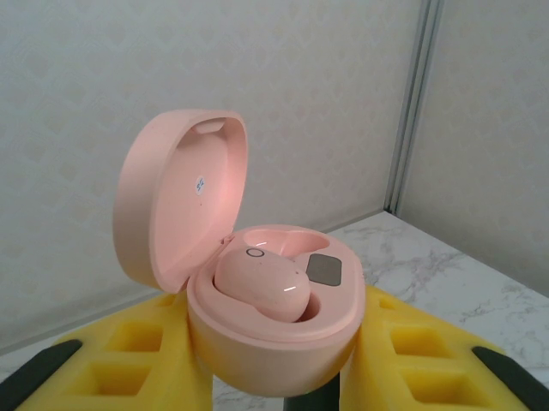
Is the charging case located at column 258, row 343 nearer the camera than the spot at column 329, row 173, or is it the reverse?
the charging case located at column 258, row 343
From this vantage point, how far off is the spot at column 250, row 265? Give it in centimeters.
6.9 centimeters
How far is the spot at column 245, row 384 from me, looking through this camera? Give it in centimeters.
6.4 centimeters
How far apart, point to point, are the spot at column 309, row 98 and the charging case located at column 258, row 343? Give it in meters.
0.653 meters
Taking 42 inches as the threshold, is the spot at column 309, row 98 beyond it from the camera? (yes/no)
no
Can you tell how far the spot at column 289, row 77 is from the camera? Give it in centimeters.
61.6 centimeters
